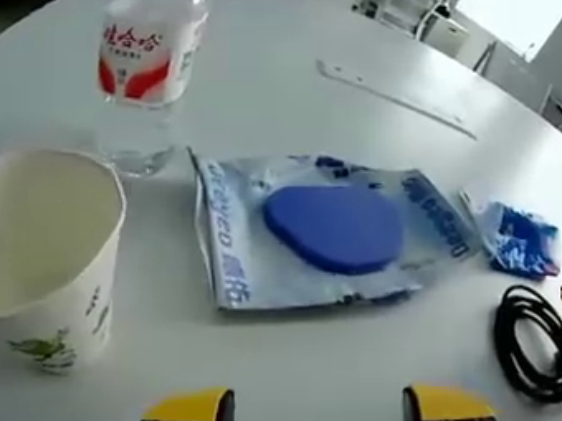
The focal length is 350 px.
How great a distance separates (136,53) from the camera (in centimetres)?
15.1

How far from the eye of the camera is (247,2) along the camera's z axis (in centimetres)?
59.5

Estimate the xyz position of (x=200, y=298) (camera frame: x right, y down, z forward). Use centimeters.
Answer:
(-4.3, 4.5, 17.6)

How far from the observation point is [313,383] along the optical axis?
162 millimetres

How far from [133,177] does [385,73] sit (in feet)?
1.552

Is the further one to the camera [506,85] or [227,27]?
[506,85]

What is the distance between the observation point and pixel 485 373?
19.4cm

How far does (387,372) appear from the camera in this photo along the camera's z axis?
6.97 inches

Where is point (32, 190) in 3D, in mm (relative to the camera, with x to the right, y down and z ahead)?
(-98, -10, 112)

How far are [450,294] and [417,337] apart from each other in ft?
0.189

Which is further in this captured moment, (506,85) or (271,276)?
(506,85)

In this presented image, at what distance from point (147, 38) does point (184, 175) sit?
0.104 m

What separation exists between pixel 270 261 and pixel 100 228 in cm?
10.7

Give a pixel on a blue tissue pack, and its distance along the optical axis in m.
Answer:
(516, 238), 0.313 m

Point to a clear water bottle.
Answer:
(152, 43)

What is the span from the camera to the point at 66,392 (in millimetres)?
120

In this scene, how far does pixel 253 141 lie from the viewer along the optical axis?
0.284 metres

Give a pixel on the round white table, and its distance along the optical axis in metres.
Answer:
(276, 76), 0.385 metres

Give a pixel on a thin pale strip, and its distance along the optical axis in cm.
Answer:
[402, 94], 49.2 cm

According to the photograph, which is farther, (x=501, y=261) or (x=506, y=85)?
(x=506, y=85)

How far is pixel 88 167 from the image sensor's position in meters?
0.113

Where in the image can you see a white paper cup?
(27, 250)
